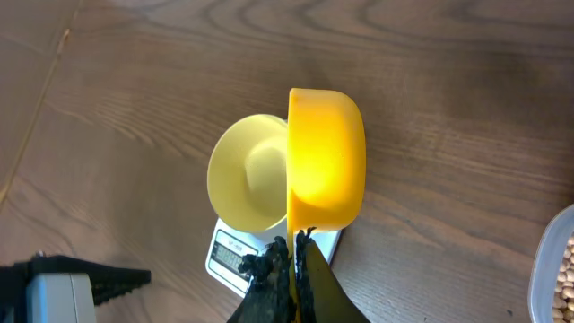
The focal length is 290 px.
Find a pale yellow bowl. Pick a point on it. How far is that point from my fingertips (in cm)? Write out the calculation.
Where the fingertips would meet: pixel (283, 266), depth: about 9.5 cm
Pale yellow bowl: pixel (246, 170), depth: about 34.4 cm
Ahead = object depth - fingertip depth = 34.4 - 9.5 = 24.9 cm
Right of the fingertips: about -4.5 cm
Down from the fingertips: about -2.3 cm
Total distance = sqrt(ahead^2 + right^2 + down^2) = sqrt(24.9^2 + (-4.5)^2 + (-2.3)^2) = 25.4 cm
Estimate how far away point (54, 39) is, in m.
0.77
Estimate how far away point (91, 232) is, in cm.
54.0
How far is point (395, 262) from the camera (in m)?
0.29
